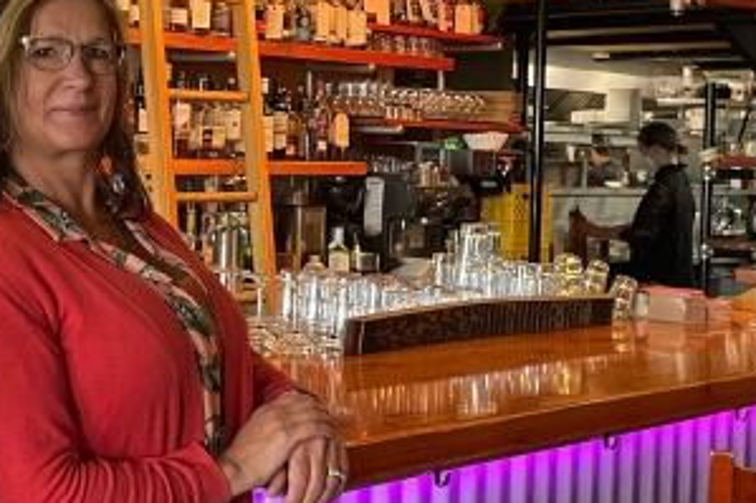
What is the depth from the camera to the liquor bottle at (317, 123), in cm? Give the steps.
Edge pixels: (312, 78), (321, 158)
Physical size across the line of sight ≈ 32.4 cm
Size in the image = √((321 − 312)² + (158 − 78)²) = 81 px
Focal length ≈ 1580 px
Depth = focal length × physical size ÷ size in the image = 1580 × 32.4 ÷ 81 = 632.0 cm
